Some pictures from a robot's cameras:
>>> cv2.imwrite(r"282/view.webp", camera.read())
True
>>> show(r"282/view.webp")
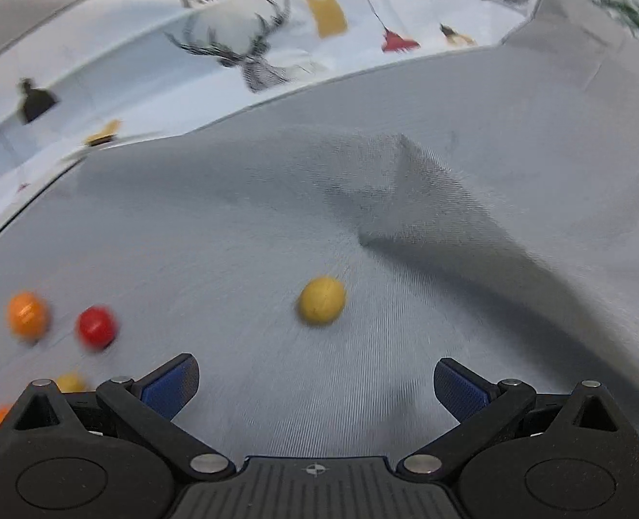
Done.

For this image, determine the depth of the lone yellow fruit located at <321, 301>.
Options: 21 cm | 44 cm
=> 21 cm
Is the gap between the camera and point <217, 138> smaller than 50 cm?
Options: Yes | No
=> Yes
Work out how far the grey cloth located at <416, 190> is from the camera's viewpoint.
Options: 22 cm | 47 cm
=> 22 cm
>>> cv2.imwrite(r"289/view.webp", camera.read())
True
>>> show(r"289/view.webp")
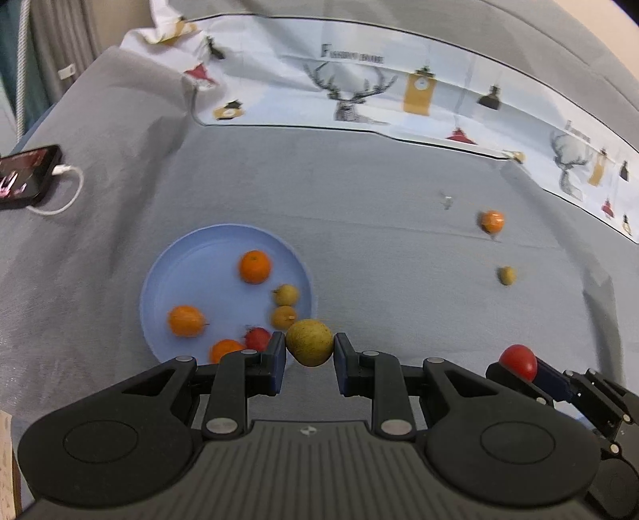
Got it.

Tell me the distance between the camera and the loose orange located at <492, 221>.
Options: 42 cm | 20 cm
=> 42 cm
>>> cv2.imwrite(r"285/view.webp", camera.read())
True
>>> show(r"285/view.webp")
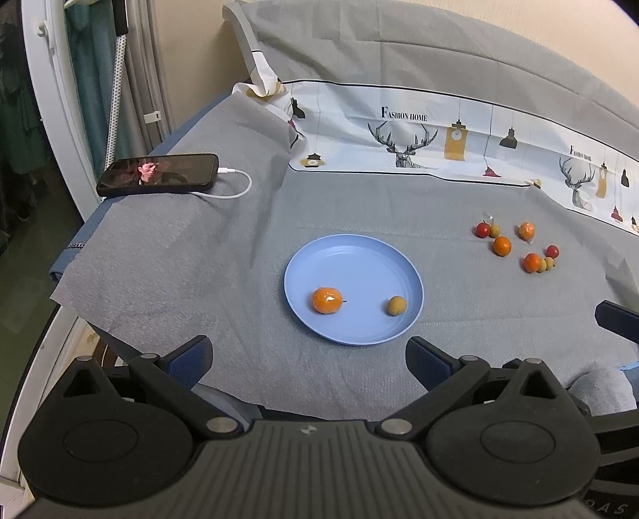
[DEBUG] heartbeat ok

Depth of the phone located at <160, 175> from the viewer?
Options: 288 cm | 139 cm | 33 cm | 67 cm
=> 33 cm
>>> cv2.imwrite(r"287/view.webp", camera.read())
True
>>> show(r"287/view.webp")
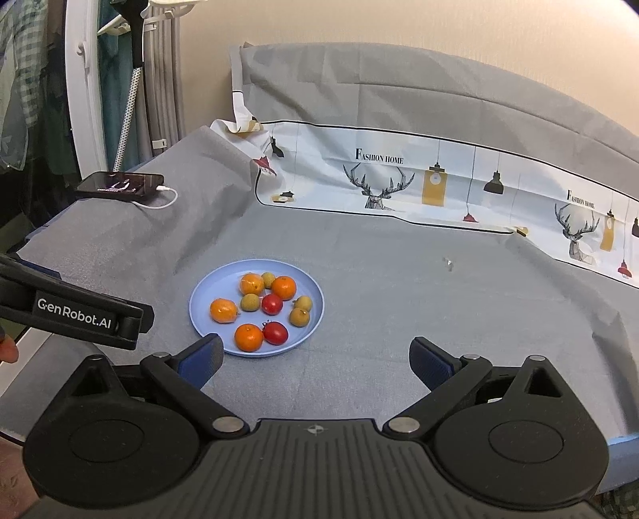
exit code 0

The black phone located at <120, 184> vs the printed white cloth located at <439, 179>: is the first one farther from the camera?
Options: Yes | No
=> No
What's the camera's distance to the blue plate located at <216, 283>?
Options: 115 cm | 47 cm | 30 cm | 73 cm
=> 47 cm
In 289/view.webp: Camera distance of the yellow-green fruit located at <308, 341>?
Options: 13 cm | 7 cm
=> 13 cm
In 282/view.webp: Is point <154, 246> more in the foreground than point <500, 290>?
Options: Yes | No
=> No
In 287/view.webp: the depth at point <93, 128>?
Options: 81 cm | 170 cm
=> 81 cm
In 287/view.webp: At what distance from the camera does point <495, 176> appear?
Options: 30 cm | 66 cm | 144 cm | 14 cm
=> 66 cm
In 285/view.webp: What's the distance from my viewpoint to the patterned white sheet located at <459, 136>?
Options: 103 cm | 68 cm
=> 68 cm
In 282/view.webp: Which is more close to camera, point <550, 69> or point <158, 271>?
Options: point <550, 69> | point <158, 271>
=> point <158, 271>
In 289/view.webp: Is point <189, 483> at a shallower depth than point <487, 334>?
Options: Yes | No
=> Yes
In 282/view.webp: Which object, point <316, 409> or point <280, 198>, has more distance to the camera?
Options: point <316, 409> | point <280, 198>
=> point <280, 198>
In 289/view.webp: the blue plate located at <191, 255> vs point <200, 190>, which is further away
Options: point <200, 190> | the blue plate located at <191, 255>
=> point <200, 190>
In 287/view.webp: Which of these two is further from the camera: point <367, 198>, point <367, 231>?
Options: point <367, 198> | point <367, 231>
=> point <367, 198>
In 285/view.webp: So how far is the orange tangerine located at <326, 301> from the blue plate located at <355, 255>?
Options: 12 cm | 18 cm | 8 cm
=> 12 cm
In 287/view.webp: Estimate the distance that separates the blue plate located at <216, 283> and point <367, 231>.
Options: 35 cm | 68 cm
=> 35 cm
